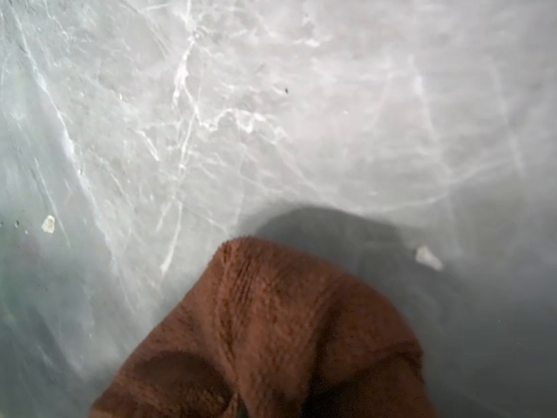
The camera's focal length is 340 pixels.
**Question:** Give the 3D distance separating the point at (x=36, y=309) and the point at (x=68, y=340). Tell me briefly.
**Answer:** distance from the point at (x=36, y=309) to the point at (x=68, y=340) is roughly 32 mm

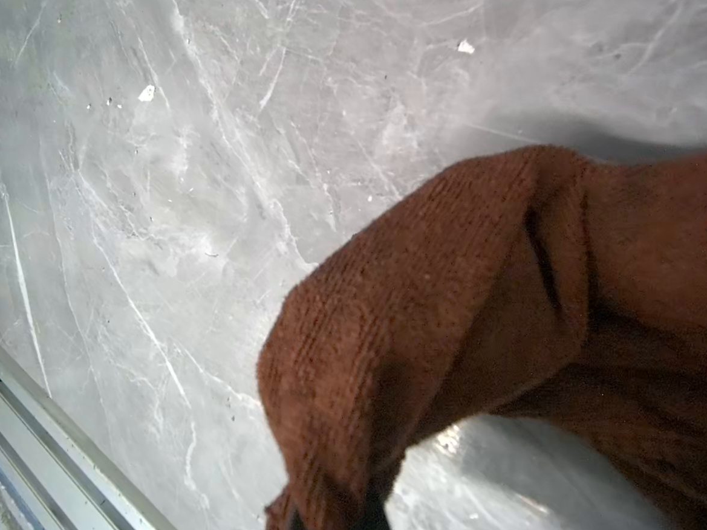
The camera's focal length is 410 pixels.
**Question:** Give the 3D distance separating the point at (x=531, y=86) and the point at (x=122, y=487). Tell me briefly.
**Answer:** distance from the point at (x=531, y=86) to the point at (x=122, y=487) is roughly 264 mm

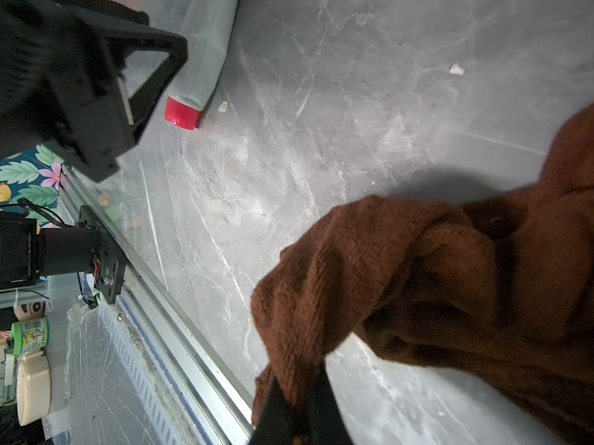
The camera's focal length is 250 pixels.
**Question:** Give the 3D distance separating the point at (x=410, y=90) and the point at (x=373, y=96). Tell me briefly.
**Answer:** distance from the point at (x=410, y=90) to the point at (x=373, y=96) is roughly 19 mm

